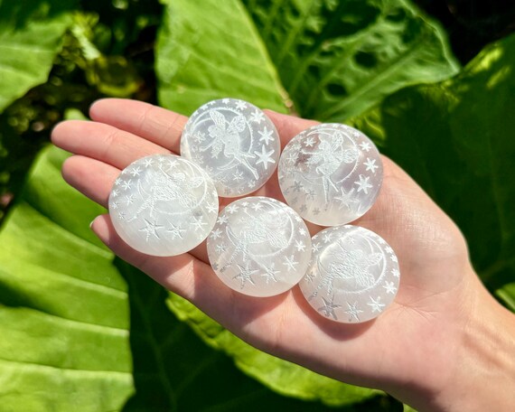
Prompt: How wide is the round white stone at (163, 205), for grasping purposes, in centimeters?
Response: Close to 4.2 centimeters.

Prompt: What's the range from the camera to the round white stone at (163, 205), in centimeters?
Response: Roughly 36.2 centimeters.

